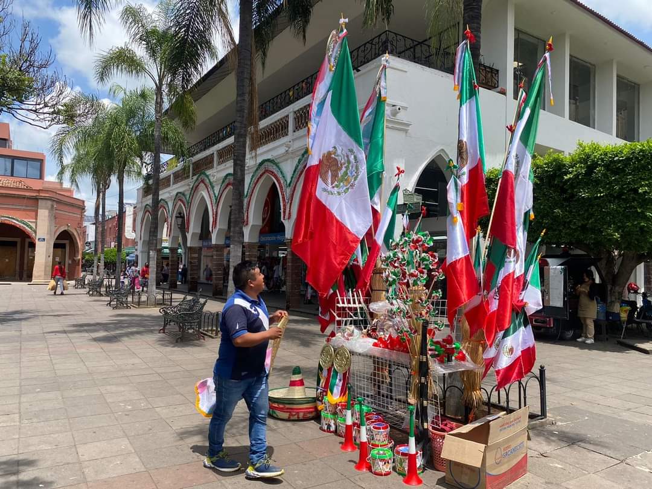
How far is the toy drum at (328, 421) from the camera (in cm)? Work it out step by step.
Edge pixels: (328, 412), (328, 433)
Physical span ≈ 22.3 cm
Span in pixels = 433 - 412 = 21 px
Focal length ≈ 460 px
Distance = focal length × physical span / span in pixels = 460 × 22.3 / 21 = 488.5 cm
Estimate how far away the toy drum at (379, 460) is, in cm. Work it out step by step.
Edge pixels: (381, 447), (381, 476)
Physical span ≈ 24.4 cm
Span in pixels = 476 - 447 = 29 px
Distance = focal length × physical span / span in pixels = 460 × 24.4 / 29 = 387.0 cm
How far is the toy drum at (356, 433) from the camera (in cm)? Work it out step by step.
Edge pixels: (357, 422), (357, 447)
Physical span ≈ 24.3 cm
Span in pixels = 447 - 422 = 25 px
Distance = focal length × physical span / span in pixels = 460 × 24.3 / 25 = 447.1 cm
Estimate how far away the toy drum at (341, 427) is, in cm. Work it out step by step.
Edge pixels: (342, 418), (342, 439)
Physical span ≈ 22.0 cm
Span in pixels = 439 - 418 = 21 px
Distance = focal length × physical span / span in pixels = 460 × 22.0 / 21 = 481.9 cm
